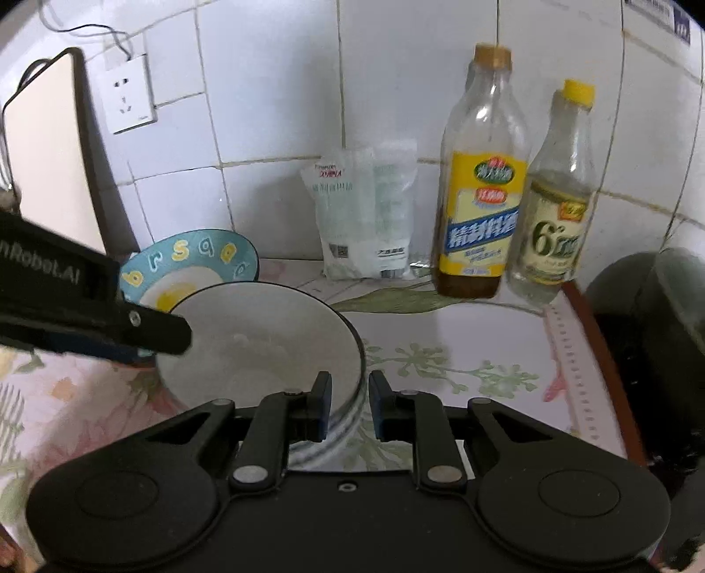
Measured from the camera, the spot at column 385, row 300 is 346 millimeters away.
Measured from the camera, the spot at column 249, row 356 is 185 millimeters away.
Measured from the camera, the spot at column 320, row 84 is 273 millimeters away.
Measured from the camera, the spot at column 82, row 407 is 247 millimeters away.
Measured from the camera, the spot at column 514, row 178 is 250 millimeters away.
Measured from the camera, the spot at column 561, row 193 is 249 millimeters away.
